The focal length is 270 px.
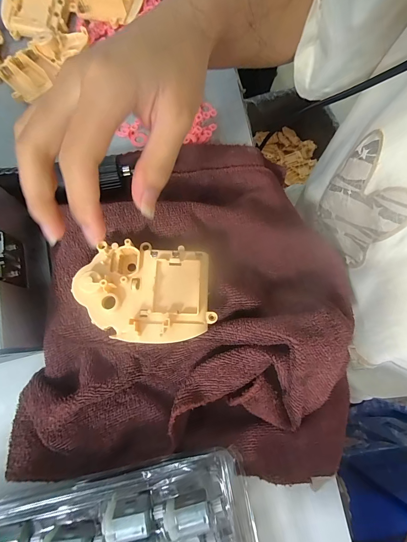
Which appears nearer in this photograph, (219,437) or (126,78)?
(126,78)

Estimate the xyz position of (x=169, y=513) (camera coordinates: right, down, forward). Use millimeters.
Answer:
(-20, 140, 157)

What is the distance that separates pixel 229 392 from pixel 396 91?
0.851ft

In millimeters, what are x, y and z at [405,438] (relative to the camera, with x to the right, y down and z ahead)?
(407, 339, 548)

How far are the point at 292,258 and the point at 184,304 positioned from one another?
0.118 m

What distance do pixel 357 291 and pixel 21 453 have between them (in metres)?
0.308

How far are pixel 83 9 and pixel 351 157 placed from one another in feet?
1.131

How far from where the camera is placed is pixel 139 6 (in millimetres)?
324

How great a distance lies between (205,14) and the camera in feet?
0.504

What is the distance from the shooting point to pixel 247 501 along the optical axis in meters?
0.213

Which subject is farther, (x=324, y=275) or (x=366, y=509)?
(x=366, y=509)

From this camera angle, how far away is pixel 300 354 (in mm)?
183

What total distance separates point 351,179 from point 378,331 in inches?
5.16

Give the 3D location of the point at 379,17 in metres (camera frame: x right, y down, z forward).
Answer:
(0.129, -0.186, 0.199)

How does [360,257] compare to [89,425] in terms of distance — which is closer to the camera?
[89,425]

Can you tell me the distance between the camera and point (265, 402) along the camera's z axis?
21.3 cm

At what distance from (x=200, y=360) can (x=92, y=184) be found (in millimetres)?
156

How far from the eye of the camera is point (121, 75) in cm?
12.3

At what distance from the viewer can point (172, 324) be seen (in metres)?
0.184

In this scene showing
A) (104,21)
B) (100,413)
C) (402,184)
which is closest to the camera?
(402,184)

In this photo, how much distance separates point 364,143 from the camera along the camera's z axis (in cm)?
22.2

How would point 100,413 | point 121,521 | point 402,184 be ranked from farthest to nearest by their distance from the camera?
point 100,413
point 402,184
point 121,521

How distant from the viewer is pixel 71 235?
0.213 meters
